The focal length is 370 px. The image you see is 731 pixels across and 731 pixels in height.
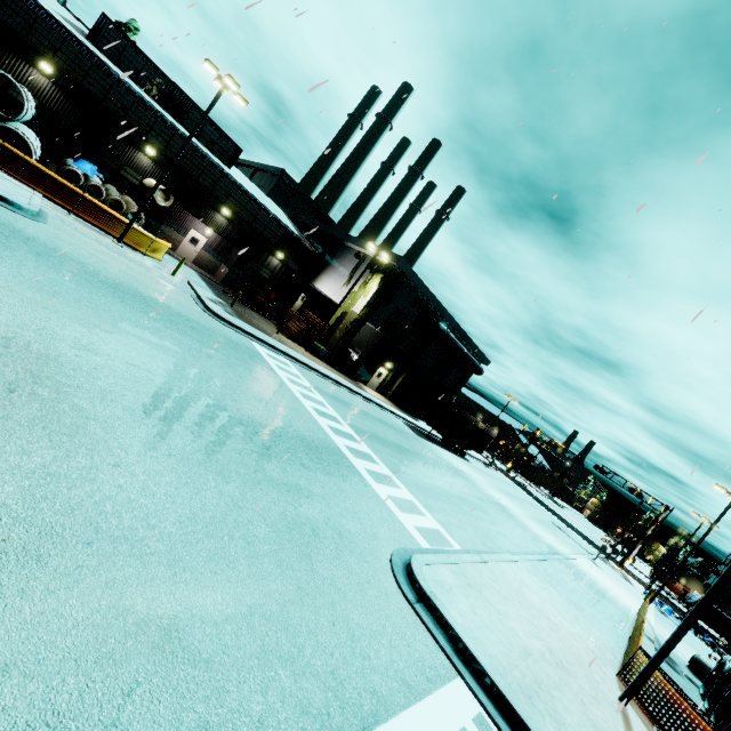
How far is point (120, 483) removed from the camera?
5.27m

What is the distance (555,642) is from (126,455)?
1160 centimetres

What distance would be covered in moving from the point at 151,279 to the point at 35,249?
6.50 m

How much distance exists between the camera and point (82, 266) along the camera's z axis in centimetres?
1265

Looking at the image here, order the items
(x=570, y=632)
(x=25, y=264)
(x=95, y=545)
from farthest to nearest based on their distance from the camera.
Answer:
(x=570, y=632) → (x=25, y=264) → (x=95, y=545)

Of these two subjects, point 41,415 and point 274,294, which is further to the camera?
point 274,294

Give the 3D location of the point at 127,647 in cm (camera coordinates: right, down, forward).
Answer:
(-231, 273, 354)

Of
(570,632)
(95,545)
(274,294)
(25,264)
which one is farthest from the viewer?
(274,294)

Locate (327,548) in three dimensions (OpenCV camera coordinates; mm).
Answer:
(-759, 3634, 7246)

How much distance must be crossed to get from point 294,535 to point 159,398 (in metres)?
4.27

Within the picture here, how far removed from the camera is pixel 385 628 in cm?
627

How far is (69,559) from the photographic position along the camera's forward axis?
3.90 meters

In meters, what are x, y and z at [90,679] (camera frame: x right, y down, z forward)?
(-2.37, 2.71, 3.15)

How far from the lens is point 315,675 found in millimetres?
4605

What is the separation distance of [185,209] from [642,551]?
183 feet

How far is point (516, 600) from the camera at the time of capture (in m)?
10.8

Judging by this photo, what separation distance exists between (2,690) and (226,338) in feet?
49.9

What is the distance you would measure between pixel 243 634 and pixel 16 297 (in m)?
8.48

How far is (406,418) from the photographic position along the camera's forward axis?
33.6 metres

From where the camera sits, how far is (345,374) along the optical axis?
33.4m

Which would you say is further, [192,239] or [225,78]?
[192,239]

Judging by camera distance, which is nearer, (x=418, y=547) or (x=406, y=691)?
(x=406, y=691)

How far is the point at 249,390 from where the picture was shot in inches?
500
